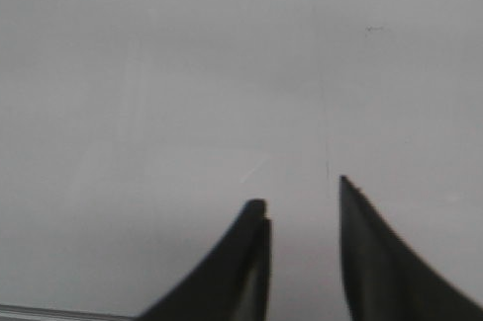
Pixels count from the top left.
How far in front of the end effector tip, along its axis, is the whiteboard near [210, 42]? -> ~18.3 cm
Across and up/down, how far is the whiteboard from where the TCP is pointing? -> left 5.7 cm, up 0.2 cm
